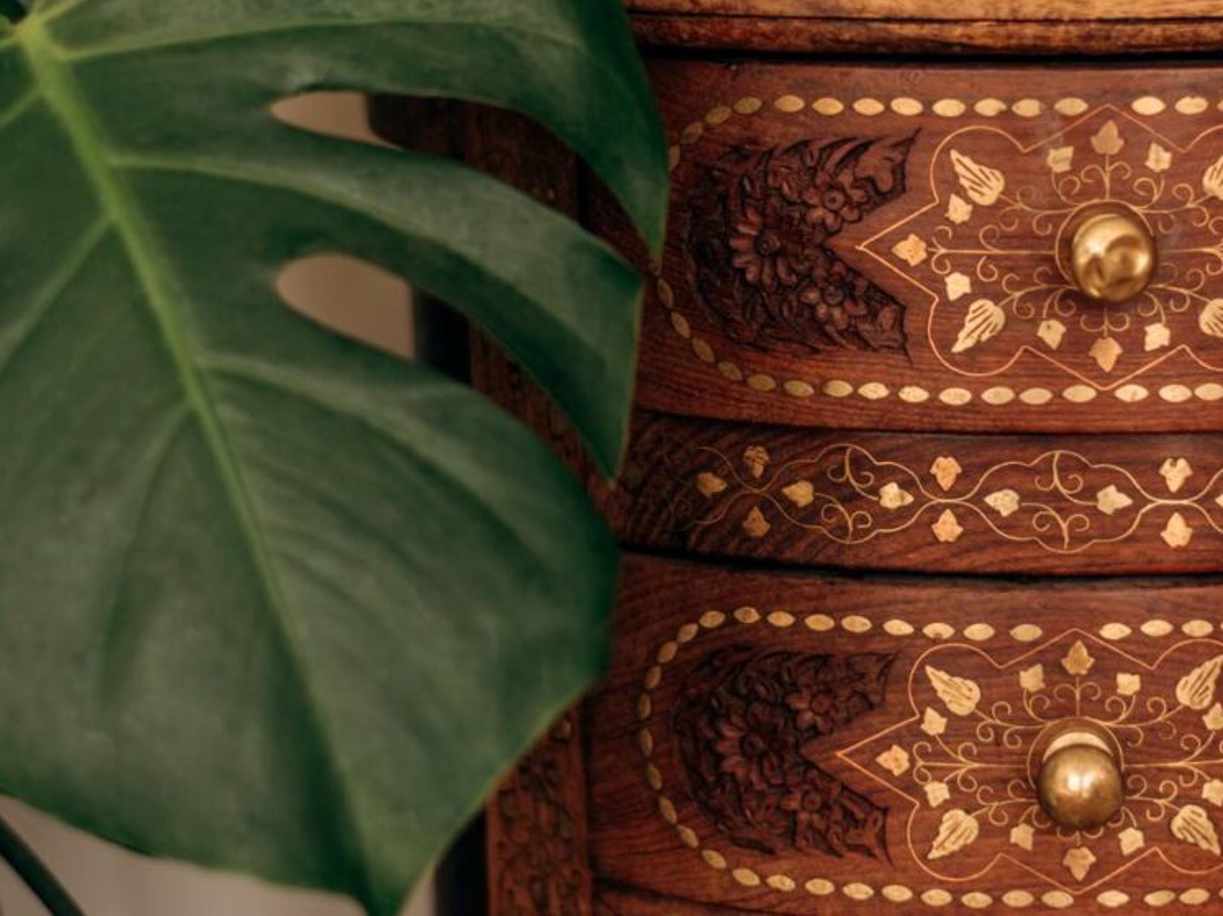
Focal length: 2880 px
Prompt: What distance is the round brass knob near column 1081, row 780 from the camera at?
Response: In camera coordinates, the round brass knob near column 1081, row 780 has a depth of 80cm.

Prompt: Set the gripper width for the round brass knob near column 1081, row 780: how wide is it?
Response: Width-wise, the round brass knob near column 1081, row 780 comes in at 3cm.

